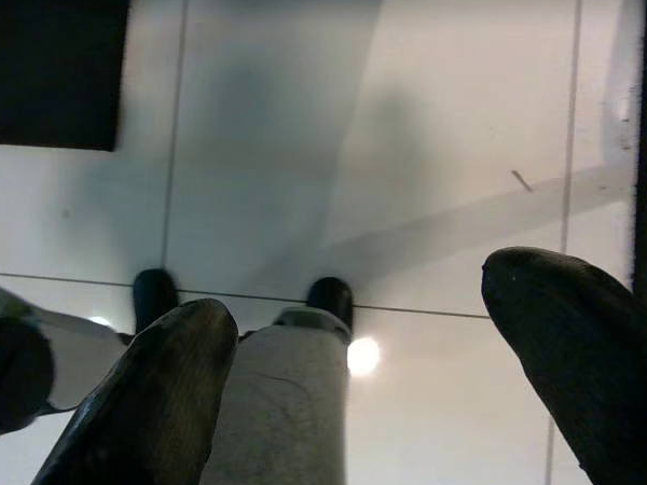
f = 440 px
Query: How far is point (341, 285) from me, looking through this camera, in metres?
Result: It's 0.586 m away.
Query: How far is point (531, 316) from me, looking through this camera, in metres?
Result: It's 0.084 m away.
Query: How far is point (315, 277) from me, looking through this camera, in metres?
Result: It's 0.593 m away.
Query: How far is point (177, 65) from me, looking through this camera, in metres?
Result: It's 0.616 m away.
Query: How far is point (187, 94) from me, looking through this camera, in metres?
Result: It's 0.612 m away.
